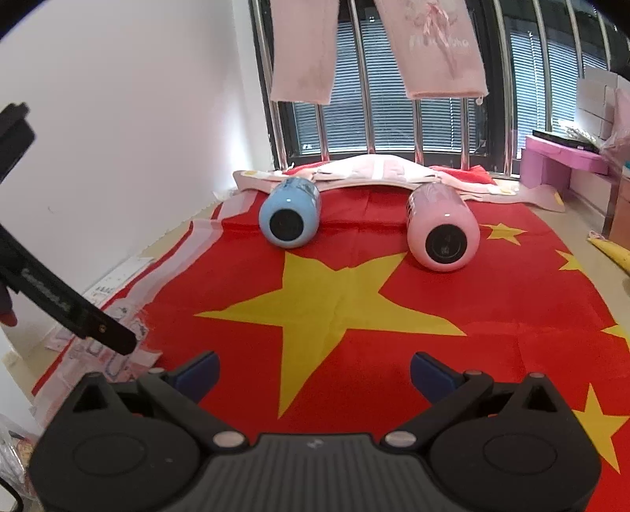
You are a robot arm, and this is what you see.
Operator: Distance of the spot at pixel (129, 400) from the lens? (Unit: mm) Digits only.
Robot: 74
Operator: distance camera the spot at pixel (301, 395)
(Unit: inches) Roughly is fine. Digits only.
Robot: 7
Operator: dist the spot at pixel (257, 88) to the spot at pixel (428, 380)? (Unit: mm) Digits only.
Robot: 958
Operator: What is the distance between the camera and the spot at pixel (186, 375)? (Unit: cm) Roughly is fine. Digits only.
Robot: 10
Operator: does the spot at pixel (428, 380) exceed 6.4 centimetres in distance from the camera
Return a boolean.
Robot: True
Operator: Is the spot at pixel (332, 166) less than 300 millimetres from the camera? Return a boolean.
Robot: False
